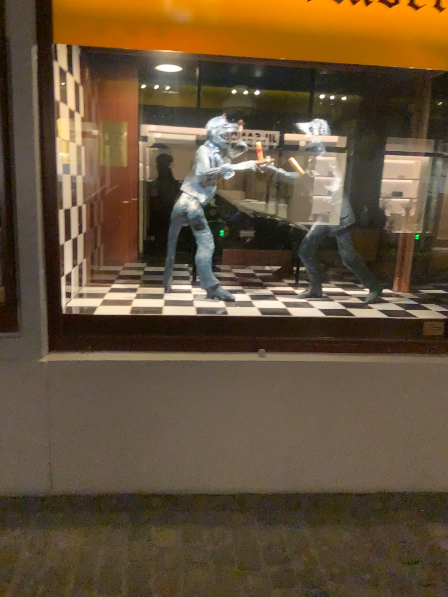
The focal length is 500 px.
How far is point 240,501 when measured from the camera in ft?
7.29

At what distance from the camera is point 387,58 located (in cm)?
210

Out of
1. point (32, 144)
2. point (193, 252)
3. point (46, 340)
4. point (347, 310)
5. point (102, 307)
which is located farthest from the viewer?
point (193, 252)

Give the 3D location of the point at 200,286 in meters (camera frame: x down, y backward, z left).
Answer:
(-0.03, -2.56, 0.12)

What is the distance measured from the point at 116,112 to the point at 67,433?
1810 mm

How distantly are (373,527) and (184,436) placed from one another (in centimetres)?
89

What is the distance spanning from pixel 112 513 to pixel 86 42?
1.92m

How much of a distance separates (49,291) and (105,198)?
1.07m

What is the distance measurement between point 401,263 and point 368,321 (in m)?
0.82

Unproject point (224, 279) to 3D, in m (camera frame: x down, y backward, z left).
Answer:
(-0.08, -3.32, -0.01)

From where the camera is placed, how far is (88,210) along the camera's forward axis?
9.68 ft

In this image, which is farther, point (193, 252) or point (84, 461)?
point (193, 252)

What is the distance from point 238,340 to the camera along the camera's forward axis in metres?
2.28

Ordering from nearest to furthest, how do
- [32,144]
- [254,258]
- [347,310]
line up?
[32,144] → [347,310] → [254,258]

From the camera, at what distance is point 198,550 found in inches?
74.6

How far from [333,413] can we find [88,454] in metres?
1.11

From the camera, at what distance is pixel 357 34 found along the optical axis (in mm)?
2018

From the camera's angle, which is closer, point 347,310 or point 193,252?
point 347,310

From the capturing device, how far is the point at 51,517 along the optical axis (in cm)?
205

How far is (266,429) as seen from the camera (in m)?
2.25

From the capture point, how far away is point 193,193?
2.14 metres

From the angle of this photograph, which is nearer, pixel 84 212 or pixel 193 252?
pixel 193 252

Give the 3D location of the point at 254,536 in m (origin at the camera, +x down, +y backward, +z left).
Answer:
(0.99, -2.01, -0.13)
